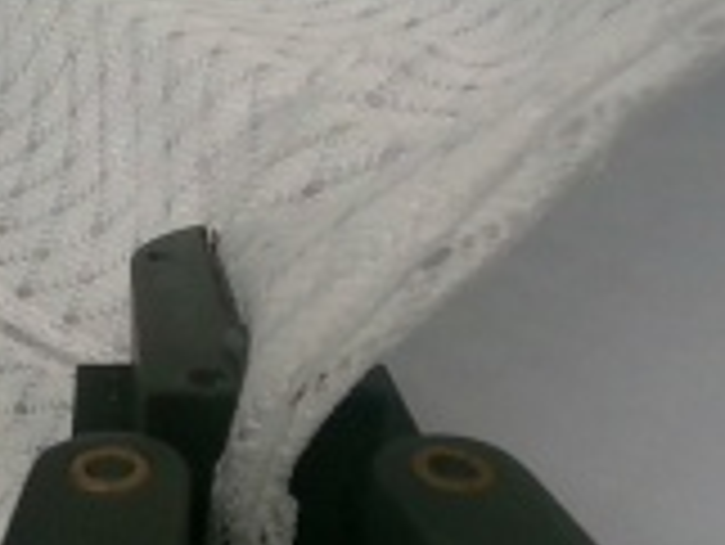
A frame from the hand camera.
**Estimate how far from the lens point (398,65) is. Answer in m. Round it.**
Approximately 0.12 metres.

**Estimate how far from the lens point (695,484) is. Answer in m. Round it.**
Approximately 0.11 metres.

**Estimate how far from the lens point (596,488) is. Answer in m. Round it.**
Approximately 0.11 metres.

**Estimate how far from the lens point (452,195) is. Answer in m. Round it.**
Approximately 0.10 metres.

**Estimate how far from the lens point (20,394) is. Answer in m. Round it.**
Approximately 0.12 metres.

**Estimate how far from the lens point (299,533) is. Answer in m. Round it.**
Approximately 0.08 metres.

